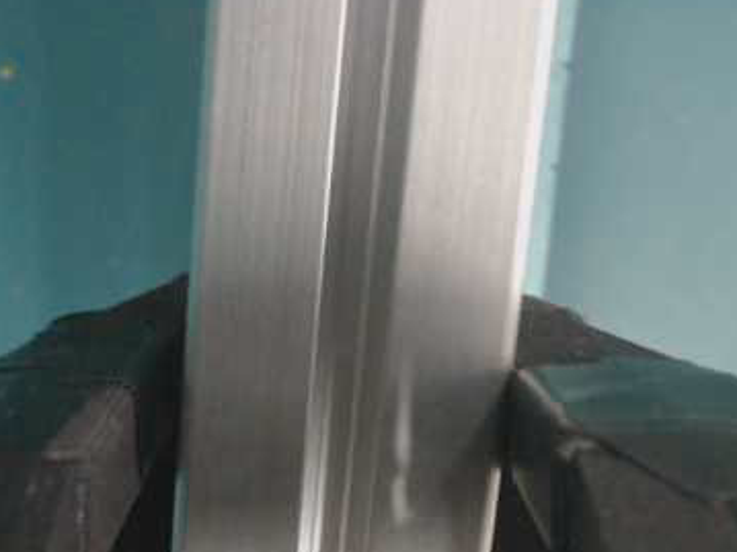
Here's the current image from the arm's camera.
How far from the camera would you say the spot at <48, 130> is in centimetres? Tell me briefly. Looks like 23.8 cm.
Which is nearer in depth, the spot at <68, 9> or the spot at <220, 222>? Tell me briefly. It's the spot at <220, 222>.
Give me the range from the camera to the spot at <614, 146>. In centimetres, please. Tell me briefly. Close to 24.3 cm.
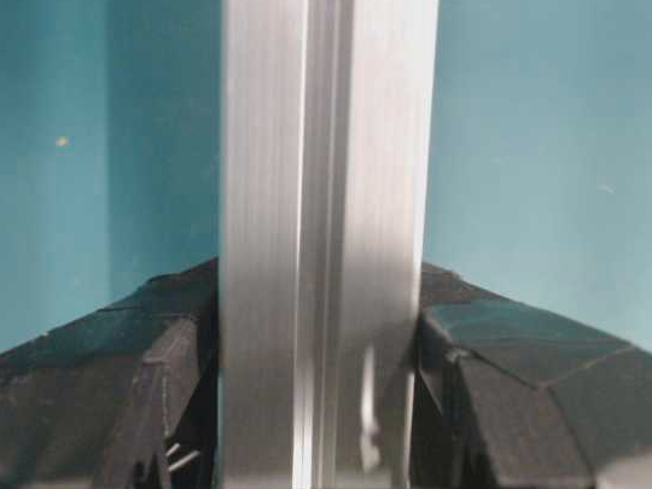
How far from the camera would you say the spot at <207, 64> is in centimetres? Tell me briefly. Looks like 22.3 cm.
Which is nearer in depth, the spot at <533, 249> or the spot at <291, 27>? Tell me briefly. It's the spot at <291, 27>.
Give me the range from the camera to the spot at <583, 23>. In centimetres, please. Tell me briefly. Close to 22.5 cm.
